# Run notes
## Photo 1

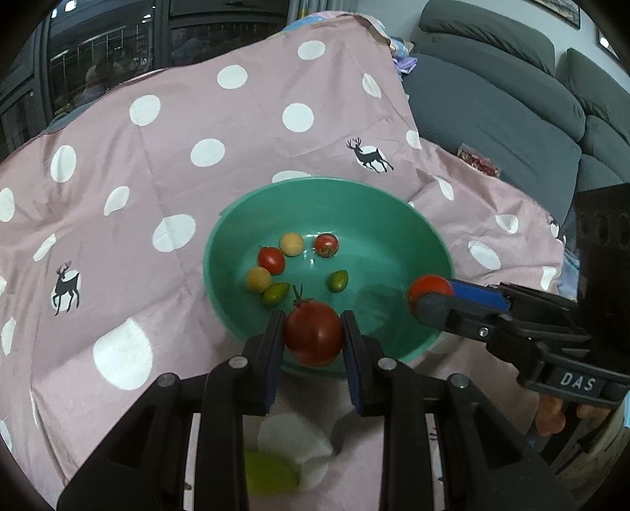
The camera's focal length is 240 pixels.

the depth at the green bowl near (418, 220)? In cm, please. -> 22.6 cm
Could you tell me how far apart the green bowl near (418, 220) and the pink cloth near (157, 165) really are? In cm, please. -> 43.9 cm
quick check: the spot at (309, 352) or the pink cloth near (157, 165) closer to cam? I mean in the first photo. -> The spot at (309, 352)
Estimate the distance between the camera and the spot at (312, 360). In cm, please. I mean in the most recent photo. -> 10.0 cm
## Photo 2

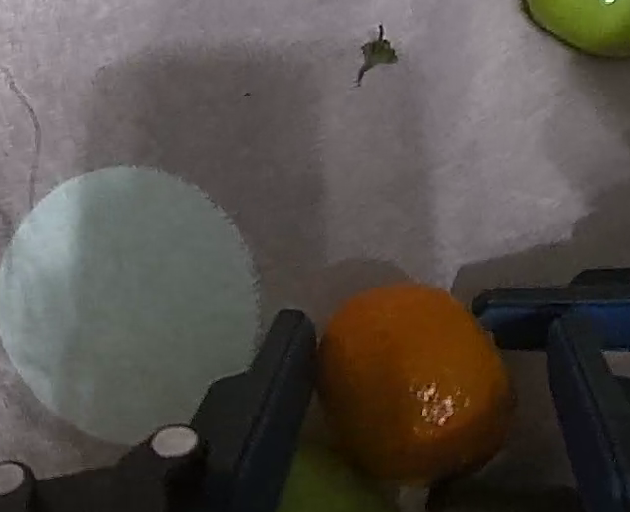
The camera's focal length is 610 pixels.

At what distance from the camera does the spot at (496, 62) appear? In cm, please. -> 16.8 cm
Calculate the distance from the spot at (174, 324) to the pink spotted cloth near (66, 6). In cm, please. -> 10.1 cm
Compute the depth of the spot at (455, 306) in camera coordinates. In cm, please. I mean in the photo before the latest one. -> 10.2 cm
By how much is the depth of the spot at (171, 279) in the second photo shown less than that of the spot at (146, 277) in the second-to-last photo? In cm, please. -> 8.9 cm
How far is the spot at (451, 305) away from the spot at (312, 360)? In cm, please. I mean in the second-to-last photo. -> 7.1 cm
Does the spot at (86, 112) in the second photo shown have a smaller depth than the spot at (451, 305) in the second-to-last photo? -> No
